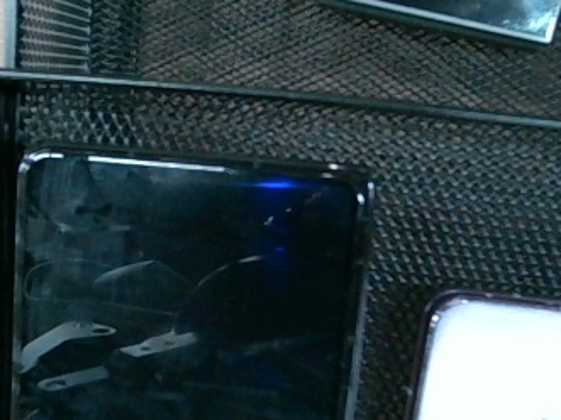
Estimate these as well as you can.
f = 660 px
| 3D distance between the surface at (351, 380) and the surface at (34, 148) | 0.078 metres |
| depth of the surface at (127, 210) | 0.128 metres |
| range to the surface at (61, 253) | 0.130 metres |
